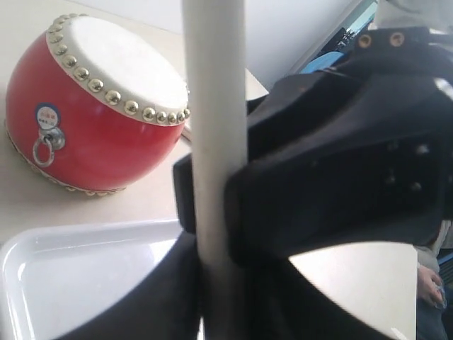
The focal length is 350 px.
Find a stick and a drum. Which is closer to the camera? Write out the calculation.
Stick: pixel (216, 106), depth ≈ 7.3 cm
Drum: pixel (100, 135), depth ≈ 24.6 cm
Compare the depths: 7.3 < 24.6
Closer: stick
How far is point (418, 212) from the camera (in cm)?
10.3
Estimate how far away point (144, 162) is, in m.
0.285
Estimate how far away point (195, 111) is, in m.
0.076
